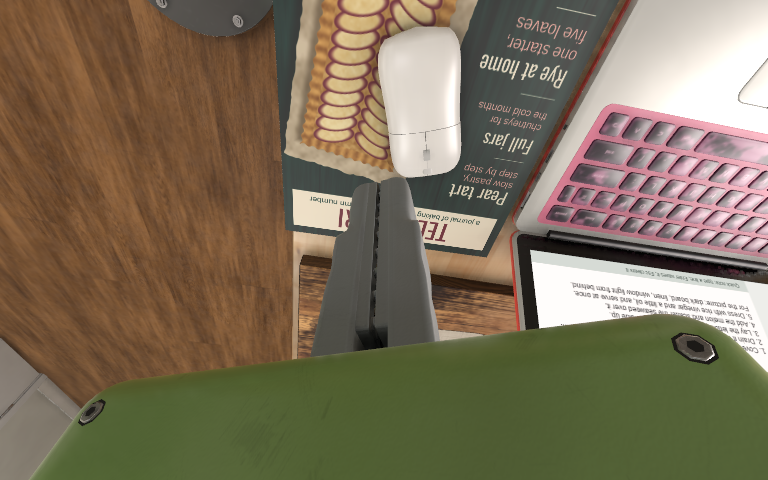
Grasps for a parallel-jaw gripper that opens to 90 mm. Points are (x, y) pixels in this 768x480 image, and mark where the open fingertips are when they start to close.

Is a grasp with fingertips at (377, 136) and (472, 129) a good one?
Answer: Yes

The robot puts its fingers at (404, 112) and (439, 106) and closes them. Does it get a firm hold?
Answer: No

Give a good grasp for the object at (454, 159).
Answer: [[373, 117], [472, 101]]

